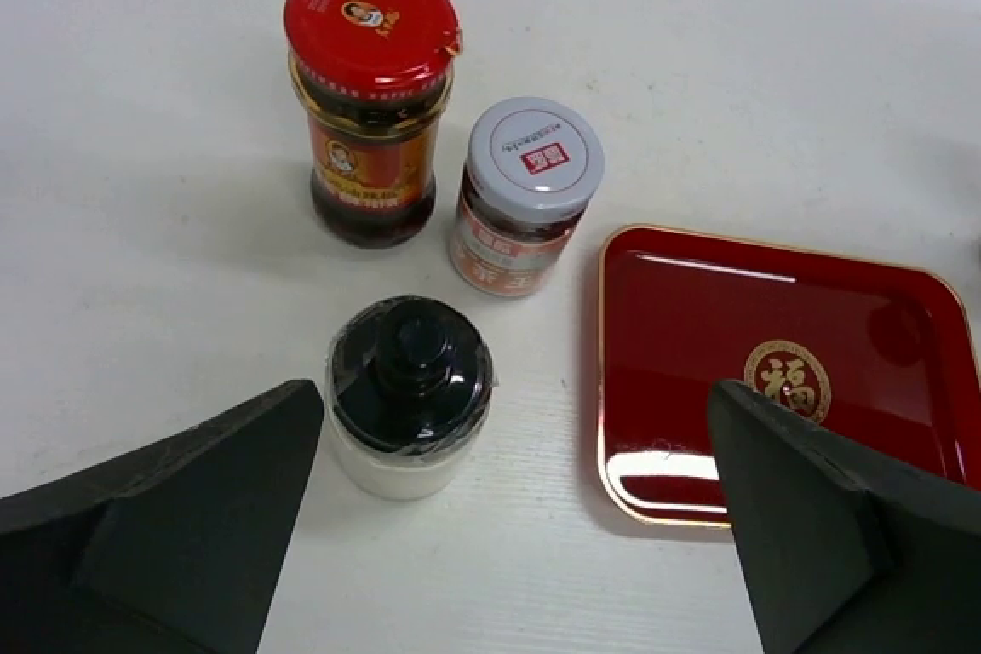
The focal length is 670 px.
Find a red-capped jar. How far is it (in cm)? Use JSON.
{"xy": [372, 31], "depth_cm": 24.6}
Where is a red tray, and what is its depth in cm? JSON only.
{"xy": [857, 343], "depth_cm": 40.5}
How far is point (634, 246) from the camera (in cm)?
38.9
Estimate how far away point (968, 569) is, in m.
0.060
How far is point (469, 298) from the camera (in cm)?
36.3
